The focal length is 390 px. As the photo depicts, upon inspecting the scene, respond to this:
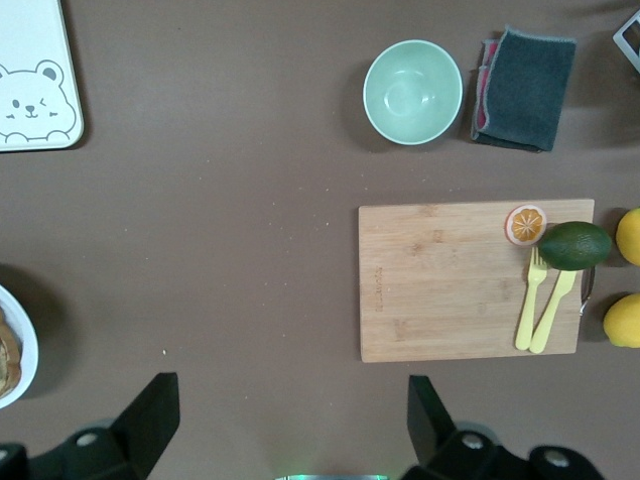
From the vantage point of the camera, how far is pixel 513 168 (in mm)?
541

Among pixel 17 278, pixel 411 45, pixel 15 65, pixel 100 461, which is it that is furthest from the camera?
pixel 17 278

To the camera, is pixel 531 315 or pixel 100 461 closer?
pixel 100 461

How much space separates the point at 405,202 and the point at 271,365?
32.3 cm

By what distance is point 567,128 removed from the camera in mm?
529

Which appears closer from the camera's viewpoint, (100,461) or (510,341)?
(100,461)

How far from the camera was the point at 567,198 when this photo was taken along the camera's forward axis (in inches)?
21.62

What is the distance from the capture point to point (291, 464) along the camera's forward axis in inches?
25.55

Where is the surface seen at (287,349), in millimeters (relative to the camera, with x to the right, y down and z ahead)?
(-50, 169, 603)

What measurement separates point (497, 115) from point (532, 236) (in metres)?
0.18

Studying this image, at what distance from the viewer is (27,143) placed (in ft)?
1.75

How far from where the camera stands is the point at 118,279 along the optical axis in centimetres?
58.0

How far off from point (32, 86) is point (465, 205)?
60.5cm

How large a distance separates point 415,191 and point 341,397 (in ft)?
1.13

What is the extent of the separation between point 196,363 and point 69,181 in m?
0.33

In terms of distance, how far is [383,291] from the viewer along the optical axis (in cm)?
56.8

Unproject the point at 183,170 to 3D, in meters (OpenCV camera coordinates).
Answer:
(-0.190, -0.096, 0.544)

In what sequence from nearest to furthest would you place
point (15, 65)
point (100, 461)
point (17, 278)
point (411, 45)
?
point (100, 461) → point (411, 45) → point (15, 65) → point (17, 278)

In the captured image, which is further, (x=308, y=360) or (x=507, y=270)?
(x=308, y=360)

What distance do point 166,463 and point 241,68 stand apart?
2.091 ft

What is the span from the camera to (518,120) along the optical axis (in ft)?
1.65

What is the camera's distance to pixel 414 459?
2.118 feet

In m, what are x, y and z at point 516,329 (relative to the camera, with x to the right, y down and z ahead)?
(0.296, 0.134, 0.581)
